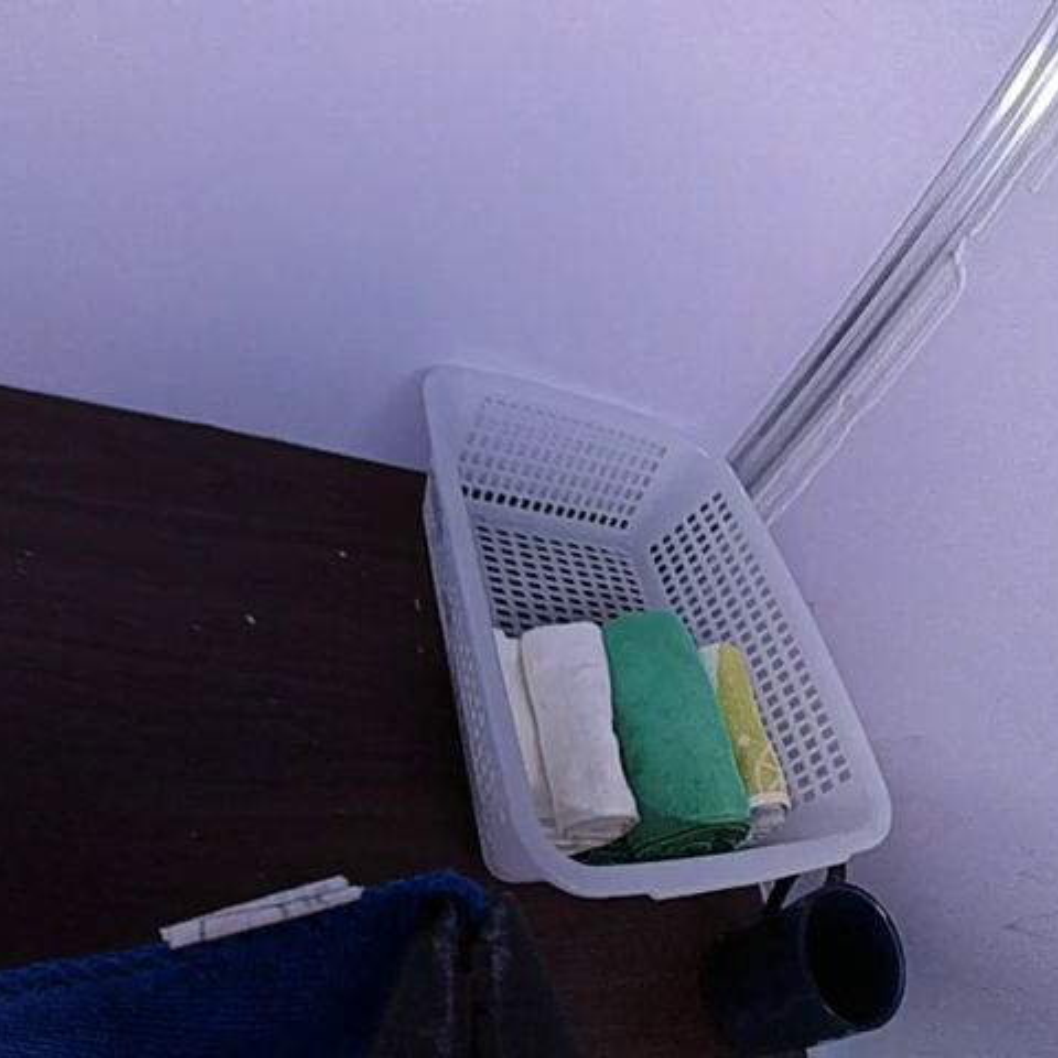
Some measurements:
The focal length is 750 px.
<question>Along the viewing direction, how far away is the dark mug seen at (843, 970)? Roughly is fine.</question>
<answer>35 centimetres</answer>
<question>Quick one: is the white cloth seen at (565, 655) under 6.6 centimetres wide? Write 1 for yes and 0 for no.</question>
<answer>1</answer>
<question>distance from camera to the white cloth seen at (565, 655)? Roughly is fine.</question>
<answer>43 centimetres</answer>
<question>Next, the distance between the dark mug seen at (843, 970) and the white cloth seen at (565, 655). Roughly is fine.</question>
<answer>27 centimetres</answer>
